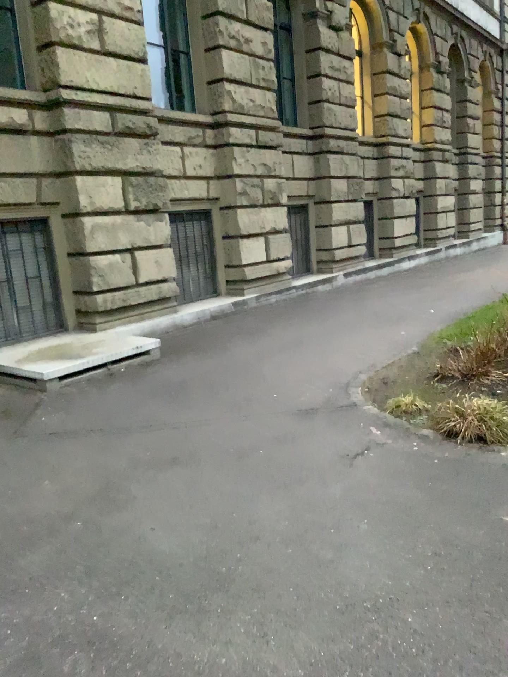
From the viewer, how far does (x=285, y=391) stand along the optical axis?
4879 millimetres

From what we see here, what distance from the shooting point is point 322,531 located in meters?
2.77

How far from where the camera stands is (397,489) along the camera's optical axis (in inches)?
124

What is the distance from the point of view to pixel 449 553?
2.53 m

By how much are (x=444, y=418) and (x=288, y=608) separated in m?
2.17

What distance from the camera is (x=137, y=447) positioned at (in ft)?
13.1

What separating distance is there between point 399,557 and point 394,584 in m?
0.19

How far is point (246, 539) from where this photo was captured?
2746mm

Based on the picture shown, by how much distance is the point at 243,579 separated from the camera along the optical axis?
245 centimetres

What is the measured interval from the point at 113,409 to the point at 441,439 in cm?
257

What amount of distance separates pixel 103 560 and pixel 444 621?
1.52 m

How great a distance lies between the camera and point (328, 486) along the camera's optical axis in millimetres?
3230

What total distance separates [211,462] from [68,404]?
1755 millimetres

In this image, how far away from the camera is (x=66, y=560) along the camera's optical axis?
2.67 metres

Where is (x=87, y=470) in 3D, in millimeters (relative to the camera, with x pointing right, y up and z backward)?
(-1073, -905, -3648)

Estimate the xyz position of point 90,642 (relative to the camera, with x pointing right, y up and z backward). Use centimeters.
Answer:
(-62, -118, -213)

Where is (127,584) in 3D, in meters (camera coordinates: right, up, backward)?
(-0.55, -1.11, -2.46)
